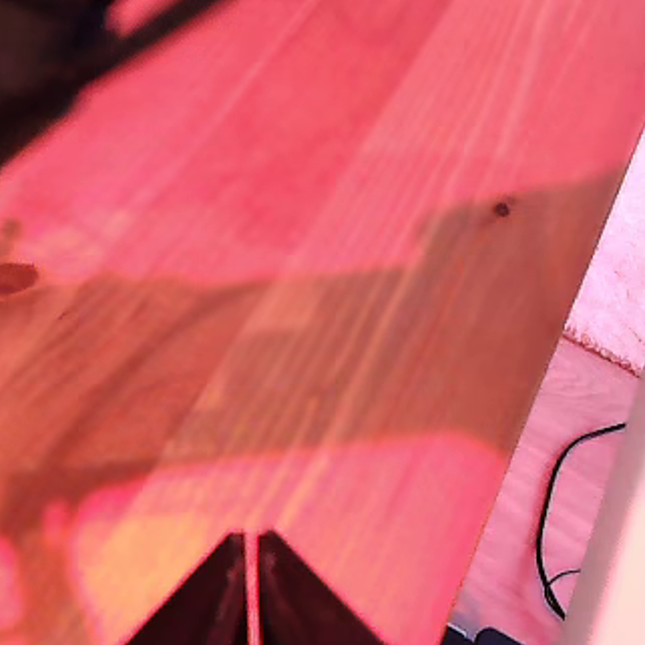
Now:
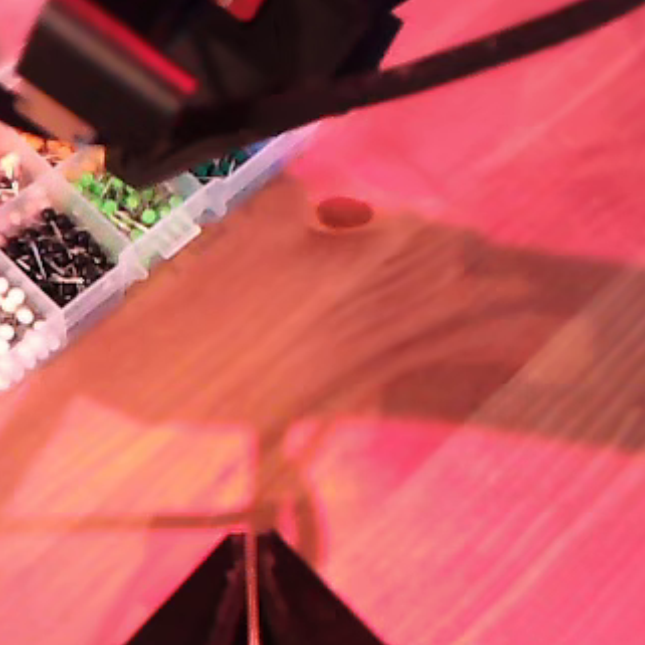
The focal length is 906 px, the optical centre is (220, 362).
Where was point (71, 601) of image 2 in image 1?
out of view
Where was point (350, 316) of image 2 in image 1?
[34, 378]
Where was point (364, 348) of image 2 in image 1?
[54, 406]
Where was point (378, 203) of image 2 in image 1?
[41, 263]
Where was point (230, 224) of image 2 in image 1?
out of view
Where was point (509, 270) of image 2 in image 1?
[177, 299]
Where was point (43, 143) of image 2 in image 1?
out of view
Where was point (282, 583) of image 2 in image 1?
on the gripper
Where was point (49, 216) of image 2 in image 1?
out of view
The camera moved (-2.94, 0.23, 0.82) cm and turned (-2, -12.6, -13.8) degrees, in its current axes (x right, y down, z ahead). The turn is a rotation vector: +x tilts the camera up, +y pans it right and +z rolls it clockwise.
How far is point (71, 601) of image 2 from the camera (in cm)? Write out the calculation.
Match in image 1: out of view, so can't triangulate
Estimated depth ≈ 20.6 cm
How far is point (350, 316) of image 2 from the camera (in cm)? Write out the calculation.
Match in image 1: (34, 378)
Lens distortion: small
With the camera's turn undone = (34, 378) rotated by (2, 12.6, 13.8) degrees = (239, 326)
Shift in x = 239 − 350 = -111 px
Pixels from centre = 239 − 220 = 19 px
Depth = (focal length × move right − pixels from centre × move ahead) / shift = (906 × (-2.94) − 19 × 0.82) / (-111) = (-2663.64 − 15.58) / (-111) = -2679.22 / (-111) = 24.1 cm
